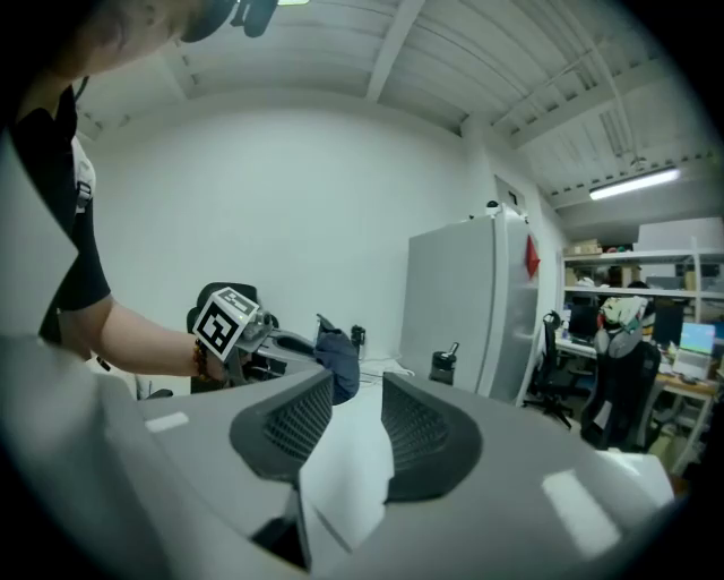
Tell which is farther away: the spot at (x=393, y=261) or the spot at (x=259, y=241).
(1) the spot at (x=393, y=261)
(2) the spot at (x=259, y=241)
Answer:
1
Which is at less depth: the spot at (x=257, y=272) or the spot at (x=386, y=324)?
(1) the spot at (x=257, y=272)
(2) the spot at (x=386, y=324)
Answer:
1
need distance the spot at (x=236, y=235) to the spot at (x=393, y=261)
(1) 43 cm
(2) 203 cm
(3) 94 cm
Answer:
3
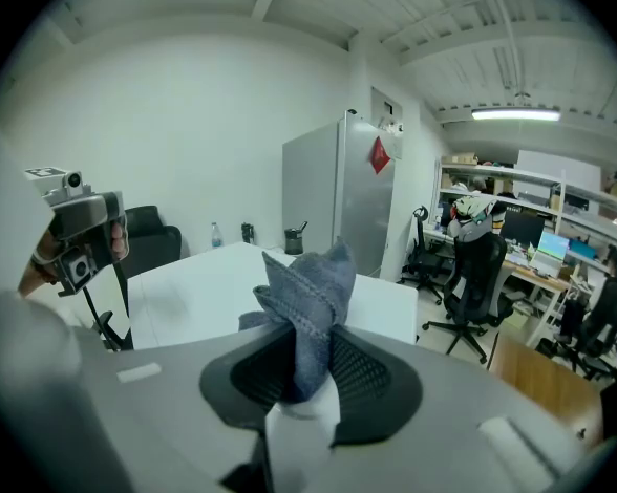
Tell which is farther away: the spot at (x=374, y=253) or the spot at (x=420, y=198).
(1) the spot at (x=420, y=198)
(2) the spot at (x=374, y=253)
Answer:
1
Which is at less depth: the spot at (x=453, y=232) or the spot at (x=395, y=235)?
(1) the spot at (x=453, y=232)
(2) the spot at (x=395, y=235)
Answer:
1
need distance the spot at (x=217, y=236) to the spot at (x=428, y=165)
(1) 292 cm
(2) 552 cm
Answer:
1
